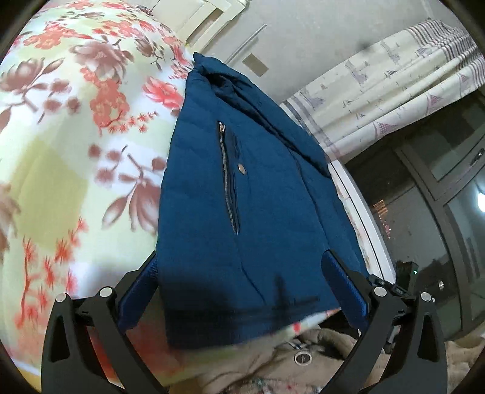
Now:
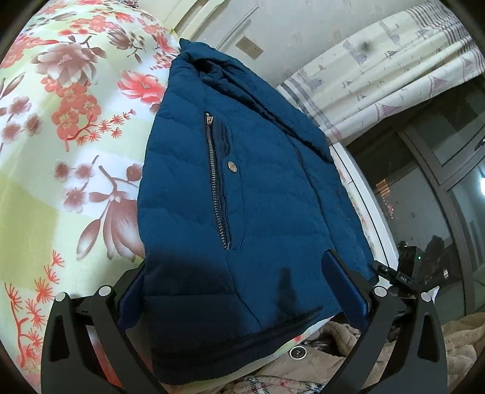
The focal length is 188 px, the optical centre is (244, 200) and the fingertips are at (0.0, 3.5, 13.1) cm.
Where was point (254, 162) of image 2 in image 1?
[260, 167]
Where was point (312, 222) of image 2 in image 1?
[311, 225]
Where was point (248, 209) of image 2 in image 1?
[255, 205]
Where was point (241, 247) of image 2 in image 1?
[249, 235]
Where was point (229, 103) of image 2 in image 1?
[238, 115]
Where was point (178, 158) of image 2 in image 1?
[197, 156]
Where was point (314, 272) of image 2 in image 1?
[313, 268]
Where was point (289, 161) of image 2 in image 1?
[289, 170]
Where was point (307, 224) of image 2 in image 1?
[306, 226]
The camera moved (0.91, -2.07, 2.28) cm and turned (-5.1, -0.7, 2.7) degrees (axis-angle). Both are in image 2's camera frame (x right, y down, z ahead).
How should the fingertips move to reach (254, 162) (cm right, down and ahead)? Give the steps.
In image 1: (260, 167)
Lens distortion: small
With the camera's turn undone = (260, 167) rotated by (5.1, 0.7, -2.7) degrees = (261, 149)
Disparity in y = 149 - 162 = -13 px
Pixels from centre = 149 - 200 = -51 px
Depth = (focal length * move down - pixels from centre * move ahead) / disparity = (188 * (-2.07) - (-51) * 2.28) / (-13) = (-389.16 - (-116.28)) / (-13) = -272.88 / (-13) = 21.0 cm
Right of the camera = (x - centre x) * depth / focal length = (254 - 244) * 21.0 / 188 = 1.1 cm
Down from the camera = (y - centre y) * depth / focal length = (162 - 200) * 21.0 / 188 = -4.2 cm
From the fingertips = (right, down, depth) - fingertips = (1.1, -4.2, 21.0) - (0.0, 3.5, 13.1) = (1.1, -7.7, 7.9) cm
Is that point where the fingertips would close? no
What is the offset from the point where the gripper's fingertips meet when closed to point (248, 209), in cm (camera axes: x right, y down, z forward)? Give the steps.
In image 1: (255, 205)
Lens distortion: small
With the camera's turn undone = (255, 205) rotated by (5.1, 0.7, -2.7) degrees = (257, 188)
Disparity in y = 188 - 209 = -21 px
Pixels from centre = 188 - 200 = -12 px
Depth = (focal length * move down - pixels from centre * move ahead) / disparity = (188 * (-2.07) - (-12) * 2.28) / (-21) = (-389.16 - (-27.36)) / (-21) = -361.8 / (-21) = 17.2 cm
Right of the camera = (x - centre x) * depth / focal length = (248 - 244) * 17.2 / 188 = 0.4 cm
Down from the camera = (y - centre y) * depth / focal length = (209 - 200) * 17.2 / 188 = 0.8 cm
From the fingertips = (right, down, depth) - fingertips = (0.4, 0.8, 17.2) - (0.0, 3.5, 13.1) = (0.4, -2.7, 4.1) cm
Is that point where the fingertips would close? no
